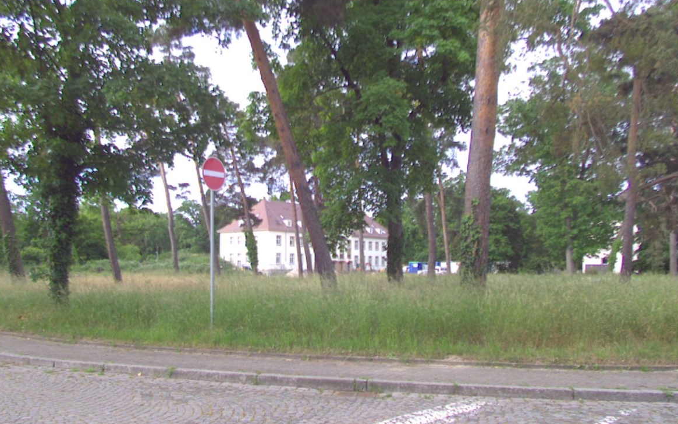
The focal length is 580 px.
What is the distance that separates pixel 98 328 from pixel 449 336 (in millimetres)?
6463

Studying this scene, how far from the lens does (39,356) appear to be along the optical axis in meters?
8.98

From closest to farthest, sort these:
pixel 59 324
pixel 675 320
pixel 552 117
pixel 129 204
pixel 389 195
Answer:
pixel 675 320 → pixel 59 324 → pixel 552 117 → pixel 129 204 → pixel 389 195

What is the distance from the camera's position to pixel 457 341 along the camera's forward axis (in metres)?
9.26

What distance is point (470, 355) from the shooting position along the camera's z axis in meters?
8.86

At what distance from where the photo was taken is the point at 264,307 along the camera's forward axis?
10132 mm

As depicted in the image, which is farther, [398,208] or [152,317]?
[398,208]

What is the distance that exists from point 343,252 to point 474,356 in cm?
1440

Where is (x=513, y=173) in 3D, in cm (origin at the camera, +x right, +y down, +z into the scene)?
(438, -91, 1521)

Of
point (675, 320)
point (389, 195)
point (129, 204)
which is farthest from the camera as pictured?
point (389, 195)

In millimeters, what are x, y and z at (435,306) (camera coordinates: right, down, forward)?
(1687, 1634, 10341)

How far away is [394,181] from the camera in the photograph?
66.3 ft

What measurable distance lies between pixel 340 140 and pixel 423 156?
204 inches

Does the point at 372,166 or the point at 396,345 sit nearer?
the point at 396,345

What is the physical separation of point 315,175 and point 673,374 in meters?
17.3

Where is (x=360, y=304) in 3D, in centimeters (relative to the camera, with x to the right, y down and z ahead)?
(36, 155, 996)

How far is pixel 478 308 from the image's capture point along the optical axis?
9597mm

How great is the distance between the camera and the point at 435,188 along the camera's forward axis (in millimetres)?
24209

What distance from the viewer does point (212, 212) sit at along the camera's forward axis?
59.0 m

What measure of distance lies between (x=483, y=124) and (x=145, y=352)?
29.2 ft

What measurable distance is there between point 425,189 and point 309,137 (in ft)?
20.2

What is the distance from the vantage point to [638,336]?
9.66 m

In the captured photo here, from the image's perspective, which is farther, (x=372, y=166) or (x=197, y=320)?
(x=372, y=166)
